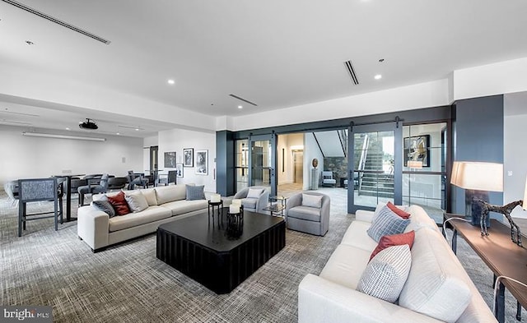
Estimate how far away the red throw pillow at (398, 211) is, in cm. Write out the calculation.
Opposite edges: (386, 203), (409, 218)
Real span ≈ 33.5 cm
Apparent span = √((409 − 386)² + (218 − 203)²) = 27 px
Focal length ≈ 200 px
Depth = focal length × real span ÷ apparent span = 200 × 33.5 ÷ 27 = 248.1 cm
